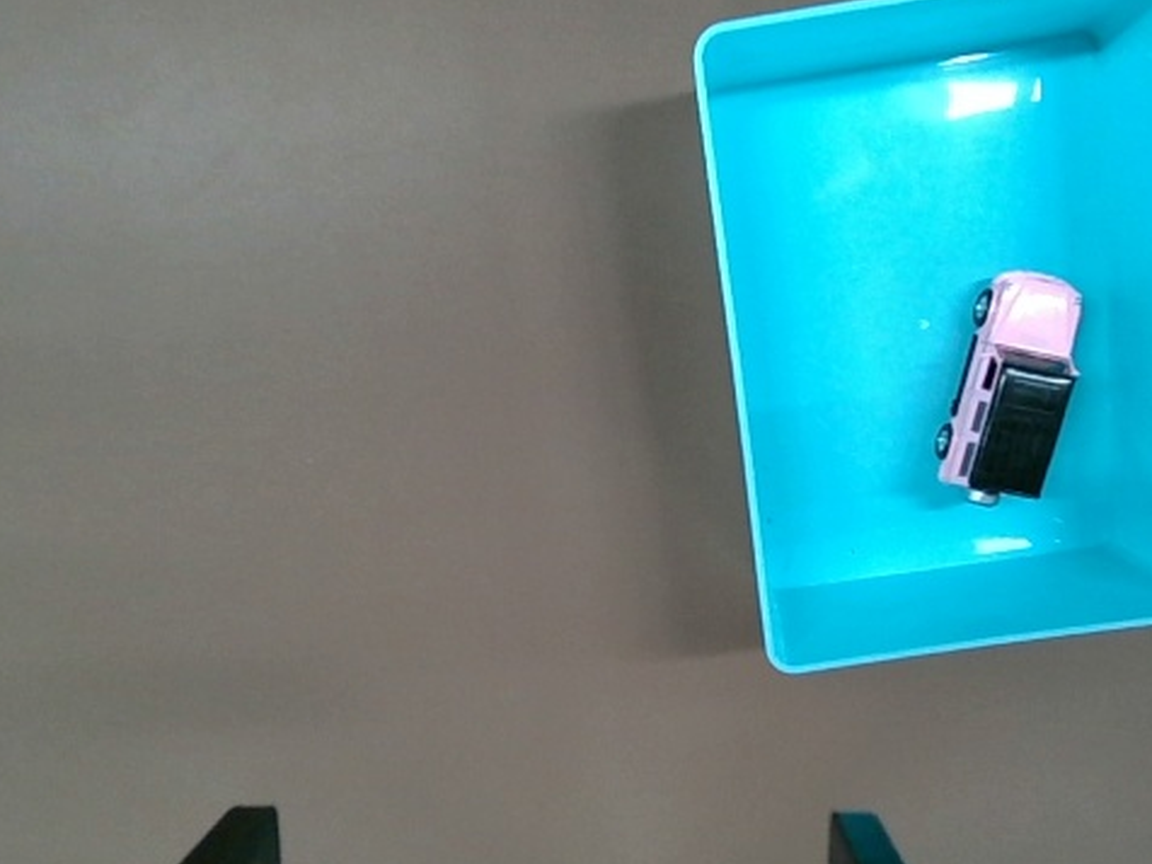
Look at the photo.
**Question:** Claim one says the toy is the smaller object; claim two says the turquoise bin at [913, 144] is the smaller object. Which is wrong, claim one or claim two?
**Answer:** claim two

**Question:** Which one would be too big for the other's tight-fitting case, the toy or the turquoise bin at [913, 144]?
**Answer:** the turquoise bin

